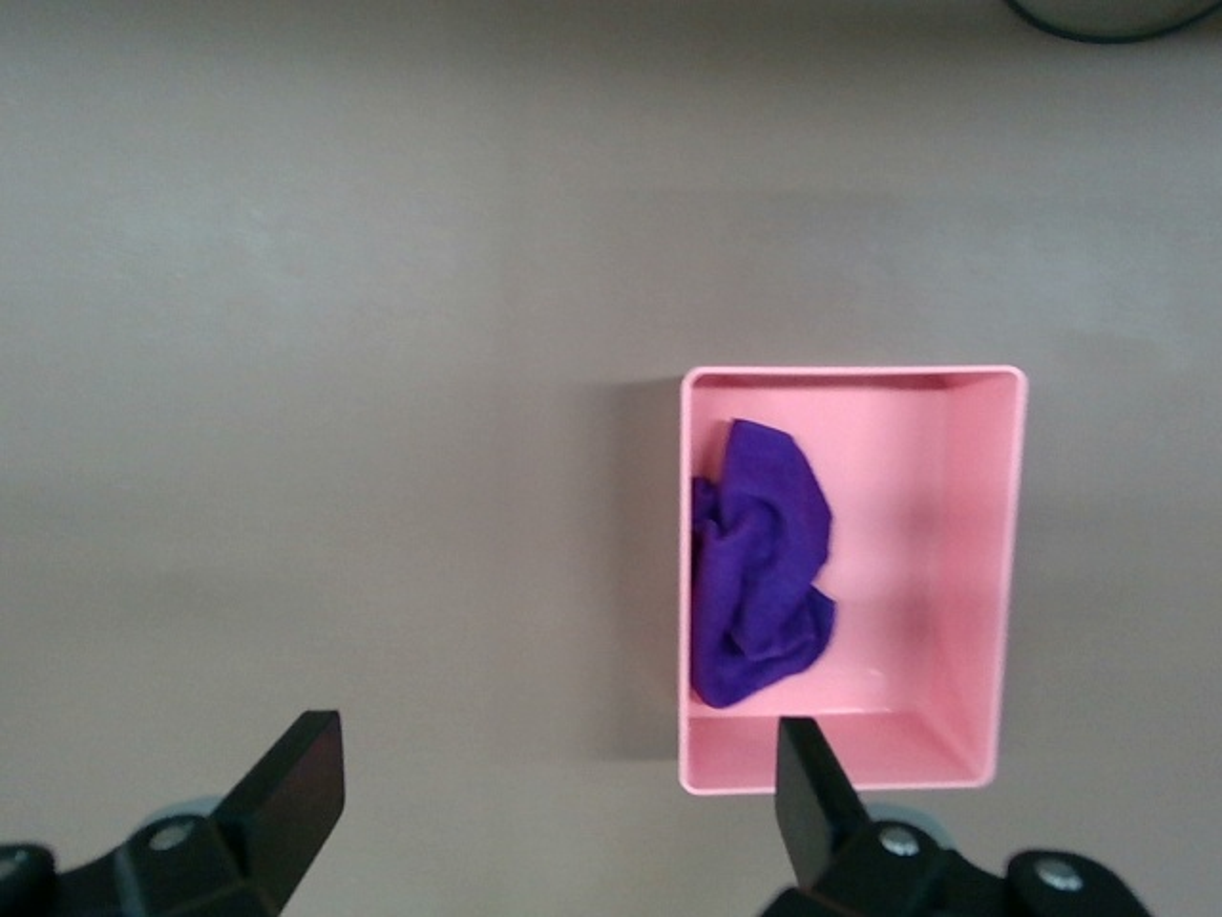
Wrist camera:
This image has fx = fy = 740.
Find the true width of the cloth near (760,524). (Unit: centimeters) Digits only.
10.5
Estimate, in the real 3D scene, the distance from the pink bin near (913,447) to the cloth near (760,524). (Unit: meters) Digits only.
0.153
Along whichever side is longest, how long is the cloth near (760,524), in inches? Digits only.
8.7
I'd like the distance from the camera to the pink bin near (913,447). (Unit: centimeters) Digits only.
61.7
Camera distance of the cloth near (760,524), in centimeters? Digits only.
58.0
